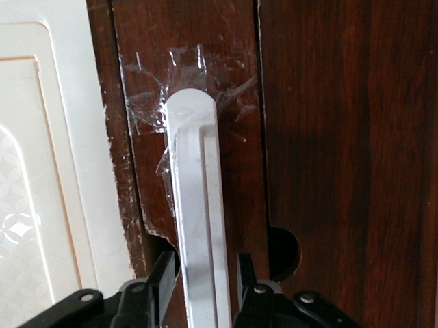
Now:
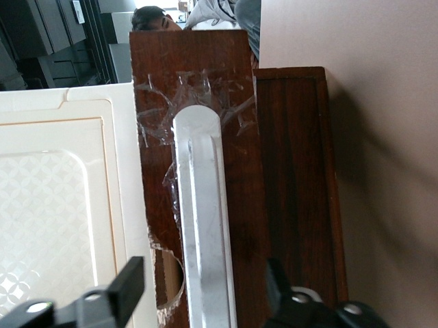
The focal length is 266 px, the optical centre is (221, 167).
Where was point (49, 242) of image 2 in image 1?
out of view
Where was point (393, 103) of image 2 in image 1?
out of view
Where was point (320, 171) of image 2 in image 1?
[416, 157]
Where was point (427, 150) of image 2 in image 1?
out of view
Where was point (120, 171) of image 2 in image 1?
[75, 151]
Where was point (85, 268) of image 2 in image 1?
[38, 291]
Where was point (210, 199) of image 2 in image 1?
moved
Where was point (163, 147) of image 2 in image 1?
moved
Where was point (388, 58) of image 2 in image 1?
out of view
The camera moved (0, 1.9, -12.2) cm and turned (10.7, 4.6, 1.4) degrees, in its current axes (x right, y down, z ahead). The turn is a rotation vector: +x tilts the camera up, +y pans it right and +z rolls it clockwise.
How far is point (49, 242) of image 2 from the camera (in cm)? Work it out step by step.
In image 1: out of view, so can't triangulate
Depth ≈ 28.2 cm
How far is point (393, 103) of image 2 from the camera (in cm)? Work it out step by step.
In image 1: out of view, so can't triangulate
Depth ≈ 20.6 cm
